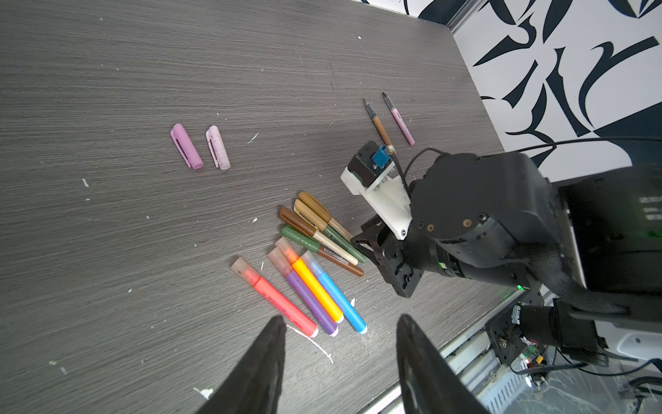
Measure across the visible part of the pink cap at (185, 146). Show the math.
Physical size ≈ 6.0 cm
Opposite edges: (174, 126), (197, 168)
Size in pixels = √((197 − 174)² + (168 − 126)²) = 48 px
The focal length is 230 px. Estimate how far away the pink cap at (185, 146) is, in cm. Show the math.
Distance = focal length × physical size / size in pixels = 230 × 6.0 / 48 = 28.8 cm
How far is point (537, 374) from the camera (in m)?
0.44
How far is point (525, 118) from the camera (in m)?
0.66
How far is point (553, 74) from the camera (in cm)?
59.4
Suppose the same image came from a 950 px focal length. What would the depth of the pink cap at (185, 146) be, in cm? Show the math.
Distance = focal length × physical size / size in pixels = 950 × 6.0 / 48 = 118.8 cm
